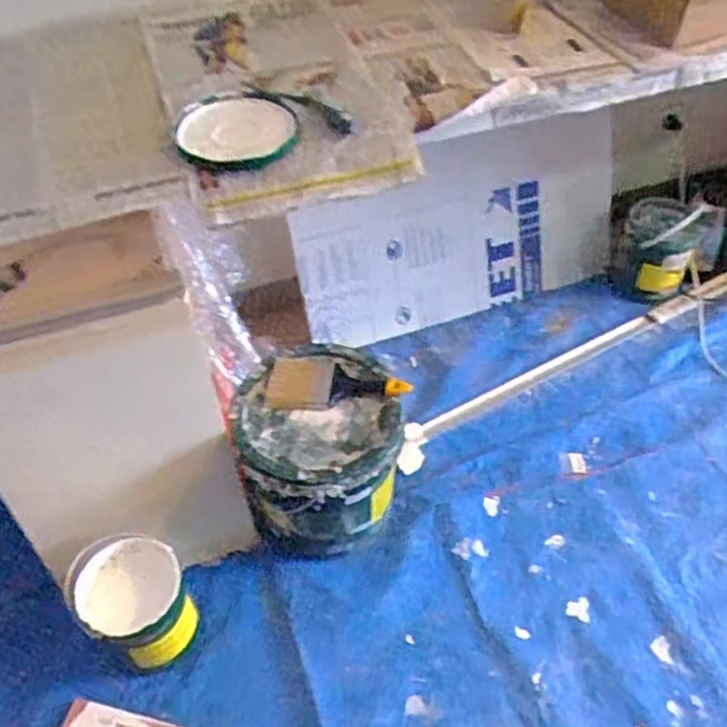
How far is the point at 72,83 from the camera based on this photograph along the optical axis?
1.146 meters

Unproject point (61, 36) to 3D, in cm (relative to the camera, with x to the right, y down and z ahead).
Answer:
(-49.7, -53.7, 121.8)

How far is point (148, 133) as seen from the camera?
1.053 metres

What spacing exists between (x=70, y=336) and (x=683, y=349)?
1.458 metres

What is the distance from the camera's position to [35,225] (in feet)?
3.158

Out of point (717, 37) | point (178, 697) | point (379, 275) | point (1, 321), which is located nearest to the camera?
point (1, 321)

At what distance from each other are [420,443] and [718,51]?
959 mm

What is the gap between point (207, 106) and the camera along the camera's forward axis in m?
1.037

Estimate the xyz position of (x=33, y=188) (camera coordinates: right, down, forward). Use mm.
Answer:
(-434, -230, 972)

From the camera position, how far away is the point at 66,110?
110.7 cm

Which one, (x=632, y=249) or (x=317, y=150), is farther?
(x=632, y=249)

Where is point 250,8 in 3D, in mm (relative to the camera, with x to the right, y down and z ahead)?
(-193, -606, 1266)

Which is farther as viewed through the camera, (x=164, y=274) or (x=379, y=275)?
(x=379, y=275)

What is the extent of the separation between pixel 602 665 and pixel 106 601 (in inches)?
35.40

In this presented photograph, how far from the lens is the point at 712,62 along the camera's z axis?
121.5 cm

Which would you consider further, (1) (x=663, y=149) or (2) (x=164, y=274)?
(1) (x=663, y=149)

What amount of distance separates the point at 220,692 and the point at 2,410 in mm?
643

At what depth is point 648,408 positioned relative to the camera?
1758 millimetres

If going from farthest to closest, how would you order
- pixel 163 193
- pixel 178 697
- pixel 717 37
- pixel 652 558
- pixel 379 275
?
pixel 379 275, pixel 652 558, pixel 178 697, pixel 717 37, pixel 163 193

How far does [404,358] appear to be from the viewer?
185.7cm

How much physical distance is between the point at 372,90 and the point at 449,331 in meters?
0.909

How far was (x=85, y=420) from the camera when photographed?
1.270 metres

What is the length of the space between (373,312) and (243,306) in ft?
1.074
